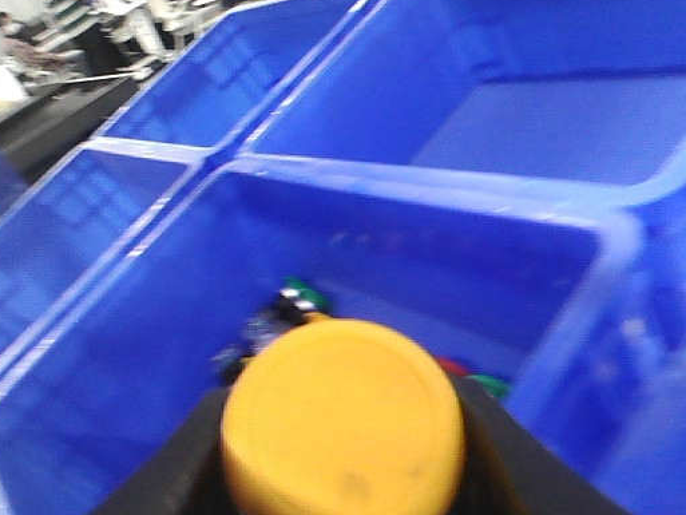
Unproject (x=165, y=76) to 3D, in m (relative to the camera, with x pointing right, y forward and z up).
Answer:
(-0.279, 1.029, 0.283)

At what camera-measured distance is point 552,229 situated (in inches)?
13.68

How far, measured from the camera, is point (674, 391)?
249 millimetres

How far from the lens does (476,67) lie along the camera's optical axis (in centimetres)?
78.1

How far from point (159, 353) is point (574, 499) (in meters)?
0.574

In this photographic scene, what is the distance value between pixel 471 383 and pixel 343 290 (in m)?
0.530

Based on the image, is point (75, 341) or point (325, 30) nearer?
point (75, 341)

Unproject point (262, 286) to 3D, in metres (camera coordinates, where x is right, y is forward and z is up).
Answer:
(-0.082, 0.667, -0.030)

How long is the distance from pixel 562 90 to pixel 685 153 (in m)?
0.408

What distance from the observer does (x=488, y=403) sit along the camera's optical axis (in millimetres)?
103

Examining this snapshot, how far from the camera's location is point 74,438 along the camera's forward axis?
57.6 centimetres

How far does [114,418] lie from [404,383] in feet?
1.803

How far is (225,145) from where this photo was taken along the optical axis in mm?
676

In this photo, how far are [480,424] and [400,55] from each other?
0.671 meters

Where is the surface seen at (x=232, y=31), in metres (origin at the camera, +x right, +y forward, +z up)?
(-0.181, 1.072, 0.368)

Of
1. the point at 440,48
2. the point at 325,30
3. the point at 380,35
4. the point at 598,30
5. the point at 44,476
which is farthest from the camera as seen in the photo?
the point at 325,30

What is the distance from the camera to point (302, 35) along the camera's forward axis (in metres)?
0.954

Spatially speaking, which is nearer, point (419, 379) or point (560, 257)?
point (419, 379)

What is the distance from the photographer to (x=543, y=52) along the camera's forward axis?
0.707 m

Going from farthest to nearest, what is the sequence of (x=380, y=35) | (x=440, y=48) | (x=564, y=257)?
1. (x=440, y=48)
2. (x=380, y=35)
3. (x=564, y=257)

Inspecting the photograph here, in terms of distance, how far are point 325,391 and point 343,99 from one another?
1.998 feet

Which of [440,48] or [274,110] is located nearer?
[274,110]

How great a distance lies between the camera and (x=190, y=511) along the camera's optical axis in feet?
0.260
